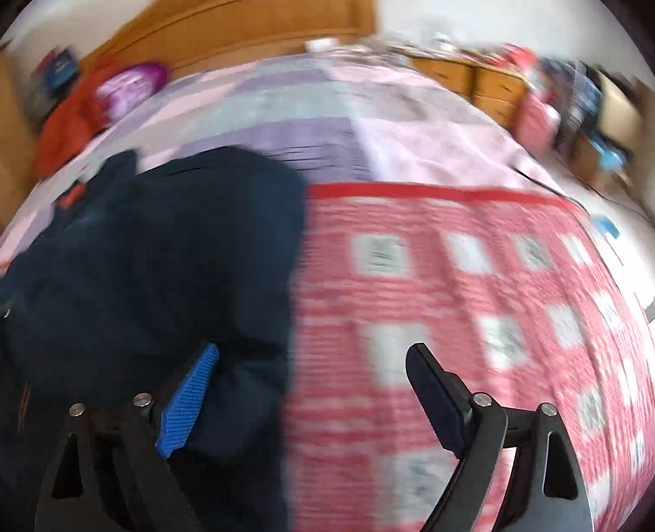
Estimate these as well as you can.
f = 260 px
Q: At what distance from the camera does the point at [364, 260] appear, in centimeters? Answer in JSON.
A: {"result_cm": 18.4}
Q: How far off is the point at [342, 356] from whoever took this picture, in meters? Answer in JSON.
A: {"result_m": 0.142}
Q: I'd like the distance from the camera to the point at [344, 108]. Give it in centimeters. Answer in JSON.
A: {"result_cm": 42.9}
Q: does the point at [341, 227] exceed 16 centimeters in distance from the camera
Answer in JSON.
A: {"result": true}
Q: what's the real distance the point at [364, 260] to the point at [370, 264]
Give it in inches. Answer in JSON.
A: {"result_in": 0.2}
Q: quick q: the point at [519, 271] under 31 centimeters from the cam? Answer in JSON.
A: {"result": true}
